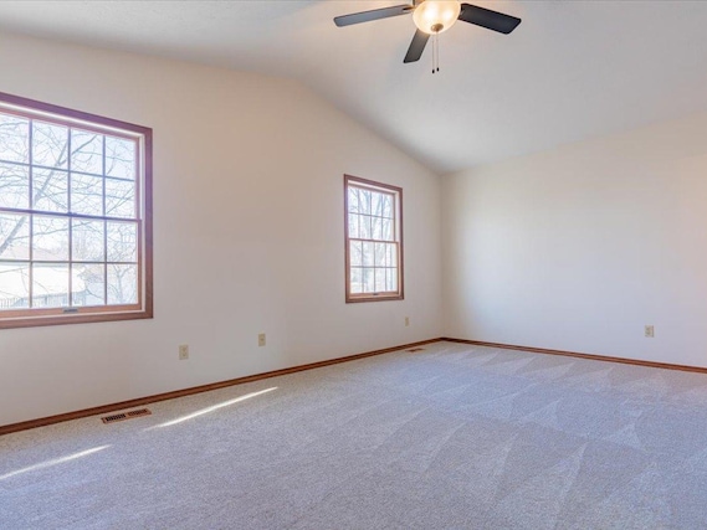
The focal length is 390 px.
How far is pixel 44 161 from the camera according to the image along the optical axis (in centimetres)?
275

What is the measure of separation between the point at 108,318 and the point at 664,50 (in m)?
4.76

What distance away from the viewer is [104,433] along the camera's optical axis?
8.10ft

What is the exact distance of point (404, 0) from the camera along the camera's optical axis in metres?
2.91

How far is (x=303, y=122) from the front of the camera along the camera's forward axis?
4.29 metres

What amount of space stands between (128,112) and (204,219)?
3.30 feet

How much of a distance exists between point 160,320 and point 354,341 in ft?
7.38

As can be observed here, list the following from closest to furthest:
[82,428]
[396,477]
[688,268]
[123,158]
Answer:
[396,477] → [82,428] → [123,158] → [688,268]

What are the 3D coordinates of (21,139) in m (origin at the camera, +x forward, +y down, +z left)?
(2.67, -0.87, 2.30)

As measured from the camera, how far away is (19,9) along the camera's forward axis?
2.37 metres

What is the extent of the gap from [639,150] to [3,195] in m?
5.74

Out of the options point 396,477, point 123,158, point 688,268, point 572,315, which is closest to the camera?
point 396,477

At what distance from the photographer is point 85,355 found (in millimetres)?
2824

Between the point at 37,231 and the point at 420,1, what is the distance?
298 centimetres

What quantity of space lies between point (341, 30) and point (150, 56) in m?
1.58

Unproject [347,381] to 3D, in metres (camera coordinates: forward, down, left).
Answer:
(3.65, 1.09, 0.06)

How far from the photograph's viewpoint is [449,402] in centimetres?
304

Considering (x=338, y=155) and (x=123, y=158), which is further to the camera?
(x=338, y=155)

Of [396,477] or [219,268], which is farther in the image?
[219,268]

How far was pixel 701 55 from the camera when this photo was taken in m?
3.16

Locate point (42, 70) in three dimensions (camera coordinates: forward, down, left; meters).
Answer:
(2.70, -1.37, 2.18)

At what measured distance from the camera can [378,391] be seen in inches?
131
